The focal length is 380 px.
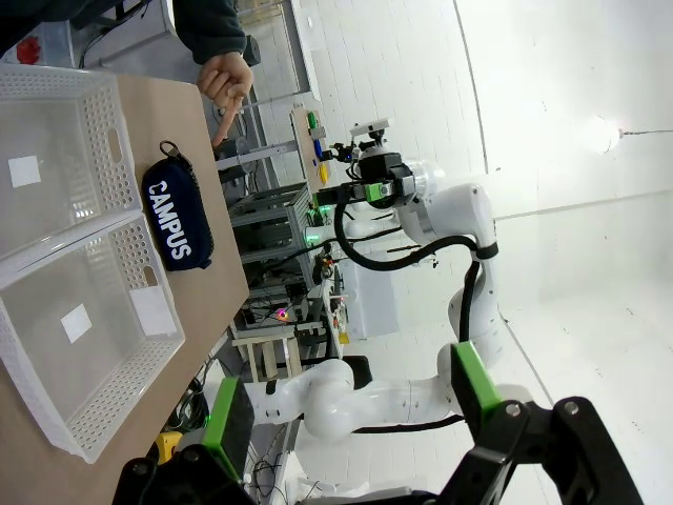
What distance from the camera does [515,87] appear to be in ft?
9.972

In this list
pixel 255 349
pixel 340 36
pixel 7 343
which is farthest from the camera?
pixel 340 36

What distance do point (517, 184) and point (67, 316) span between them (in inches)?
144.74

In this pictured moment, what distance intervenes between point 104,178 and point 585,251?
4.152 m

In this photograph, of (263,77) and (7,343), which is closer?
(7,343)

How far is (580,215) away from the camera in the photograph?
3272 mm

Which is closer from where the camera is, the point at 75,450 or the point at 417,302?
the point at 75,450

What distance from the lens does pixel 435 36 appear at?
3.016m

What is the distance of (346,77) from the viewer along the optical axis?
3246mm

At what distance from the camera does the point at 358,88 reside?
3.266 metres

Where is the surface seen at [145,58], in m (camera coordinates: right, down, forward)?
(-1.145, -1.263, 1.959)

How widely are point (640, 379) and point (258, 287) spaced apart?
2.928 meters

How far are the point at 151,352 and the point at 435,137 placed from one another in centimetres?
329.3

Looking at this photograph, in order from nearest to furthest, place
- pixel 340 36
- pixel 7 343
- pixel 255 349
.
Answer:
pixel 7 343, pixel 255 349, pixel 340 36

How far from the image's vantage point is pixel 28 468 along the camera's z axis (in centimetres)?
28.1

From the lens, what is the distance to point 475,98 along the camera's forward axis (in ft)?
10.277

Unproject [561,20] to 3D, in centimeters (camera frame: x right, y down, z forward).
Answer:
(229.5, -237.9, 273.8)

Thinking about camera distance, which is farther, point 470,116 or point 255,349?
point 470,116

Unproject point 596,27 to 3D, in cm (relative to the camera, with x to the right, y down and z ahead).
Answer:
(273.9, -238.3, 267.0)

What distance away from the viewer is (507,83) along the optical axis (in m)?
3.040

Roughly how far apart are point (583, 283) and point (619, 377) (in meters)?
1.452

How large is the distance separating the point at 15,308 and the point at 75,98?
31.4 centimetres

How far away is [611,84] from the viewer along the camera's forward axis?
2824mm
